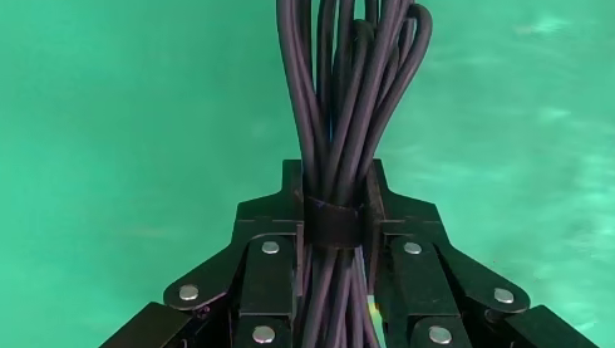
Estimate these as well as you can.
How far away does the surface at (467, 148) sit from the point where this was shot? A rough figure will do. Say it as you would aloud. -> one hundred eighty-five millimetres
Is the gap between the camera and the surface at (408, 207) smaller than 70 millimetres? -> no
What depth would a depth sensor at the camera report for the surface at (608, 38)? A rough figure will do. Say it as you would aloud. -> one hundred seventy-two millimetres
